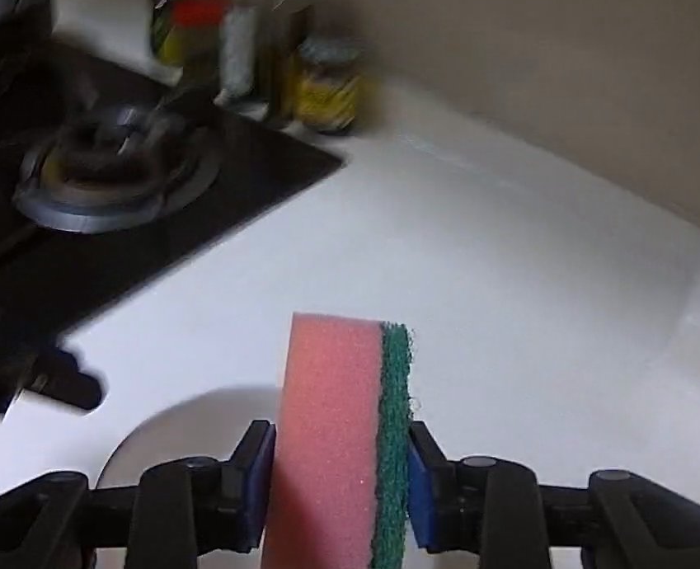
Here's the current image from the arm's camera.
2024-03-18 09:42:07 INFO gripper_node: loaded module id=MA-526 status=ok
1. Looking at this photo, what's the depth of the pink sponge located at (325,455), in metres? Just the number.
0.117
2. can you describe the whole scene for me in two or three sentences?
a gripper is holding a pink sponge with a green scrubby side, above a white counter with a pale round plate or dish under it. on the left there's a black stovetop with a burner, and some blurry jars and bottles stand behind it near the wall.
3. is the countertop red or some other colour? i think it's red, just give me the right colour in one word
white
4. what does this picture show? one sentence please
it shows a gripper holding up a two-tone sponge over a kitchen counter next to a stove.
5. I need to know which is nearer the camera, the spot at pixel (595,170) or the spot at pixel (61,273).
spot at pixel (61,273)
6. Let me know how far beyond the spot at pixel (174,502) the spot at pixel (213,175) sits along the viewing direction. (Unit: metres) Just the number.
0.460
7. I want to know how far the spot at pixel (532,44) is from the camera. (Unit: metres) Just the number.
0.521
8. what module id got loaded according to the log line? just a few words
module id MA-526
